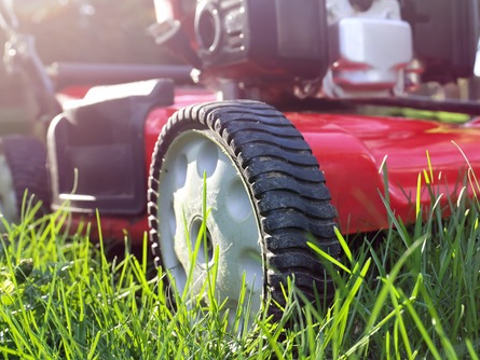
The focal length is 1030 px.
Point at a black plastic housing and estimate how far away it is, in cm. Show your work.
Pixel: (264, 26)
Opposite edges: (197, 42), (326, 11)
Span in the image = √((326 - 197)² + (42 - 11)²) = 133 px
Actual span ≈ 13.8 cm
Depth = focal length × actual span / span in the image = 1030 × 13.8 / 133 = 106.9 cm
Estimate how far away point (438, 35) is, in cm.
122.6
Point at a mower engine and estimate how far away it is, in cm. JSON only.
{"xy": [307, 9], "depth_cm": 106.9}
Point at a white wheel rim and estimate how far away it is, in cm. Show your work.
Pixel: (209, 227)
Opposite edges: (183, 133), (240, 331)
Span in the image = √((240 - 183)² + (331 - 133)²) = 206 px
Actual span ≈ 17.2 cm
Depth = focal length × actual span / span in the image = 1030 × 17.2 / 206 = 86.0 cm
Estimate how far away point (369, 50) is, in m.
1.124
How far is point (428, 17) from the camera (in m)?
1.217
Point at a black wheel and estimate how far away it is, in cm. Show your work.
Pixel: (238, 209)
Opposite edges: (204, 106), (275, 317)
Span in the image = √((275 - 204)² + (317 - 106)²) = 223 px
Actual span ≈ 18.1 cm
Depth = focal length × actual span / span in the image = 1030 × 18.1 / 223 = 83.6 cm
